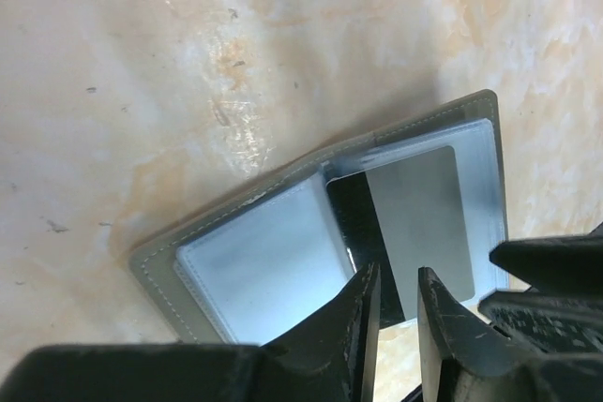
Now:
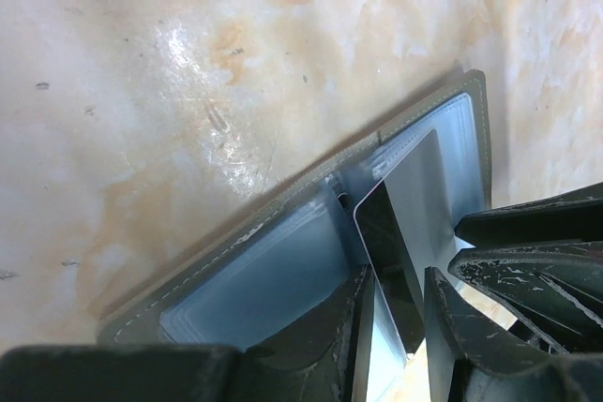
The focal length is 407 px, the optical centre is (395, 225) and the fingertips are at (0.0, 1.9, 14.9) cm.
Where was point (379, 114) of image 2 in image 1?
[361, 115]
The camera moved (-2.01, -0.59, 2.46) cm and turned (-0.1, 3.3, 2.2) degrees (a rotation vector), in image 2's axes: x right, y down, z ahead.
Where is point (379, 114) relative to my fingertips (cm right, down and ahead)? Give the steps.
Match in image 1: (361, 115)
Lens distortion: small
Without the rotation = (361, 115) rotated by (0.1, -3.3, -2.2) degrees = (333, 115)
Shift in x = 333 - 379 = -46 px
Pixels from centre = 333 - 395 = -62 px
Depth = (focal length × move right - pixels from centre × move ahead) / shift = (407 × (-2.01) - (-62) × 2.46) / (-46) = (-818.07 - (-152.52)) / (-46) = -665.55 / (-46) = 14.5 cm
Right of the camera = (x - centre x) × depth / focal length = (379 - 395) × 14.5 / 407 = -0.6 cm
Down from the camera = (y - centre y) × depth / focal length = (114 - 225) × 14.5 / 407 = -4.0 cm
From the fingertips = (right, down, depth) - fingertips = (-0.6, -4.0, 14.5) - (0.0, 1.9, 14.9) = (-0.6, -5.9, -0.4) cm
Is that point where the fingertips would close? no
